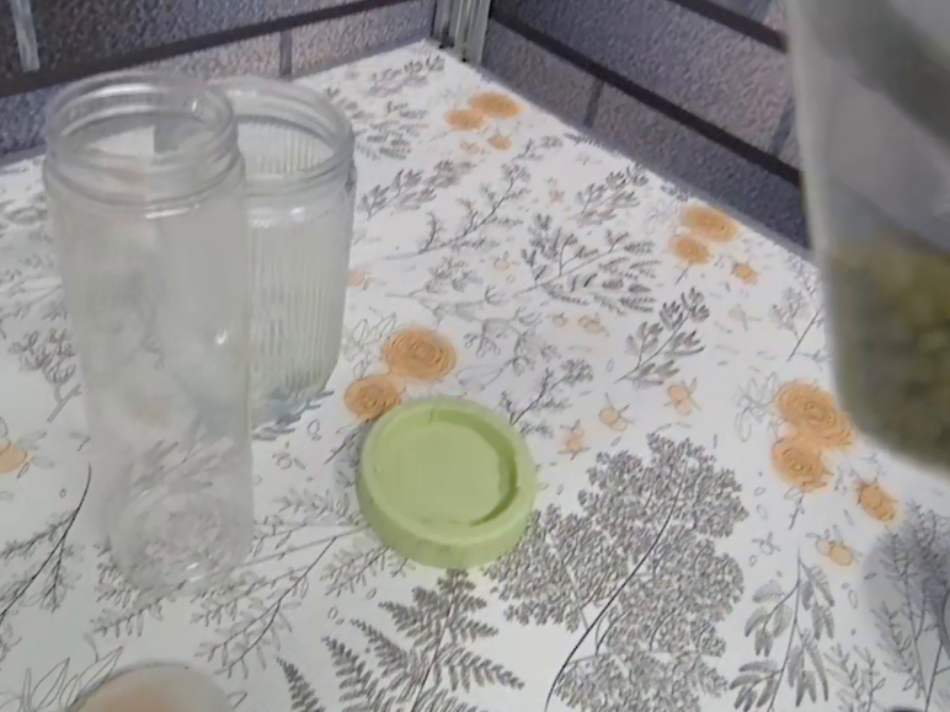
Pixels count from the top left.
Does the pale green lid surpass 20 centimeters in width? no
